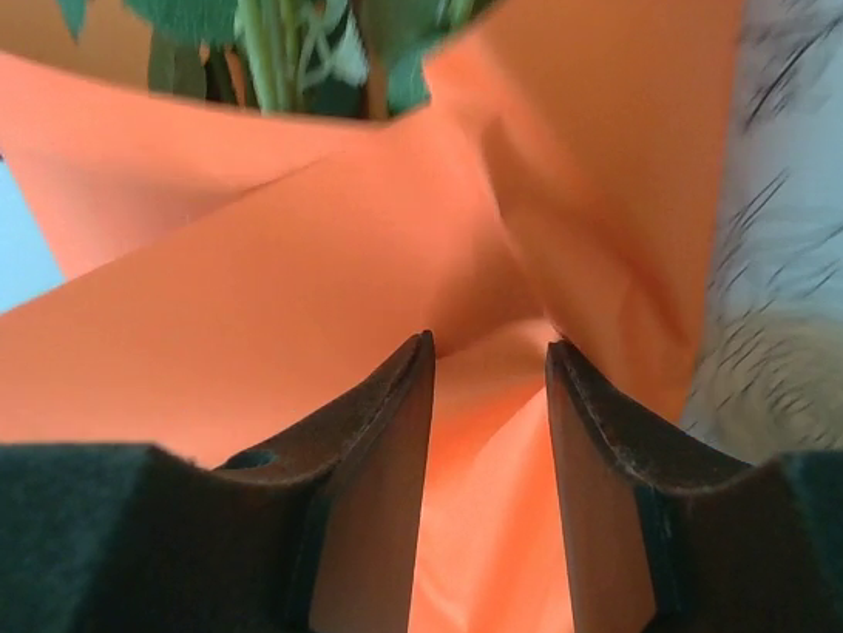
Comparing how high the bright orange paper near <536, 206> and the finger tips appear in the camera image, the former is higher.
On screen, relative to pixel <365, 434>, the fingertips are higher.
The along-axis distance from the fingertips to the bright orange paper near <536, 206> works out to 1 cm.
